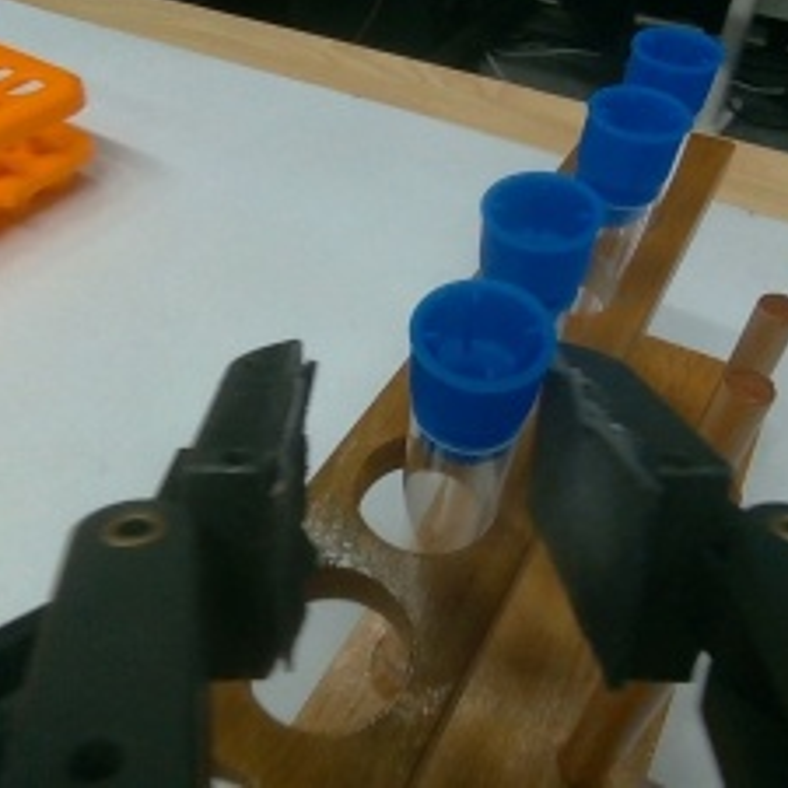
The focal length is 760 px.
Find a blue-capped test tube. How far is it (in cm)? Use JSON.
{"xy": [478, 323], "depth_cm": 7.8}
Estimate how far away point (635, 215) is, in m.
0.130
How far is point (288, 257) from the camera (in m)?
0.304
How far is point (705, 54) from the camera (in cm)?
13.7
